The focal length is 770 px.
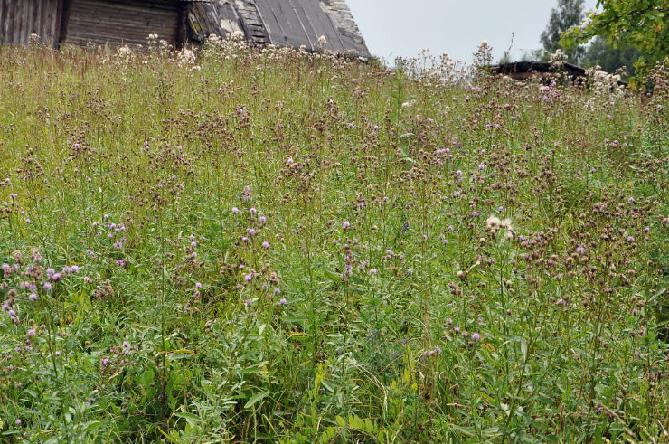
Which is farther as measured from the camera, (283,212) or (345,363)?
(283,212)

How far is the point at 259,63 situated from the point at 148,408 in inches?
265

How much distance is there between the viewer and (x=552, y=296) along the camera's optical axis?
10.8 feet

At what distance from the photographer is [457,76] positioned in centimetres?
877

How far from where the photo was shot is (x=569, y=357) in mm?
3050

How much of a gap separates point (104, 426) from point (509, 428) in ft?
5.27

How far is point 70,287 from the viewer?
13.4ft

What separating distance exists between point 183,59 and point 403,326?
711cm

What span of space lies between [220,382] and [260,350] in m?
0.38

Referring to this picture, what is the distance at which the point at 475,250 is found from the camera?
3.97 m

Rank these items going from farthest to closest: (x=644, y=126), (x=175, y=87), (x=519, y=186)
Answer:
1. (x=175, y=87)
2. (x=644, y=126)
3. (x=519, y=186)

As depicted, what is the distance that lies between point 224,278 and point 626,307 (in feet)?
6.50

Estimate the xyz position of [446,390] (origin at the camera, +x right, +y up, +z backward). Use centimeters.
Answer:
(43, -66, -316)

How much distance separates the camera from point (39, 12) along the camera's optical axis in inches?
750

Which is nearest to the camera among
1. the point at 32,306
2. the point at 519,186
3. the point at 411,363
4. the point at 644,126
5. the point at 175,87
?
the point at 411,363

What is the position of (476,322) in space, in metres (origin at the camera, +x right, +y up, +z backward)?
(0.60, -0.42, -3.42)

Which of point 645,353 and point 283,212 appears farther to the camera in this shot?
point 283,212

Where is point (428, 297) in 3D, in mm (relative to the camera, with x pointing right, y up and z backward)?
(422, -340, -3640)

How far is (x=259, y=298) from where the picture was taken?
146 inches

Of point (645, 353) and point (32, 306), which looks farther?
point (32, 306)

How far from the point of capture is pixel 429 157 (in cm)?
519

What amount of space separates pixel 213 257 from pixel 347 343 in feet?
4.00

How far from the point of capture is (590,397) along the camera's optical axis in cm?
284
